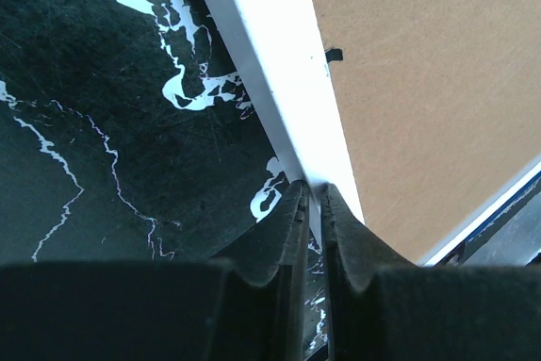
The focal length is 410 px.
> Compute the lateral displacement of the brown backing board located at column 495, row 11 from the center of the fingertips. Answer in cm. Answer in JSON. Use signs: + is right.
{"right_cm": 7.0}
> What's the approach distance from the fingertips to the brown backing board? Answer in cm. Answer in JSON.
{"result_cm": 5.5}
